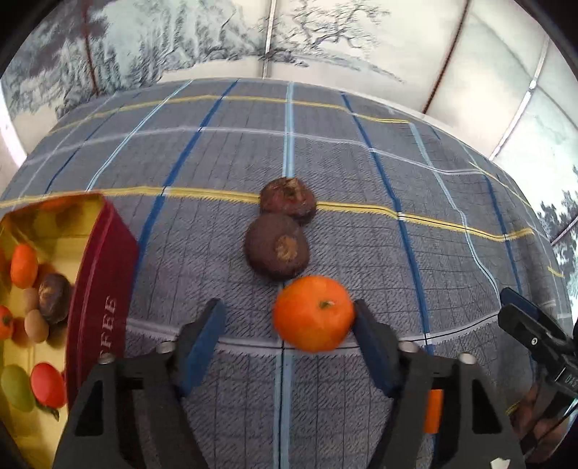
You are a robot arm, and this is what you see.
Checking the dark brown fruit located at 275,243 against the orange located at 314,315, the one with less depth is the orange.
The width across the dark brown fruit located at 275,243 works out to 37 mm.
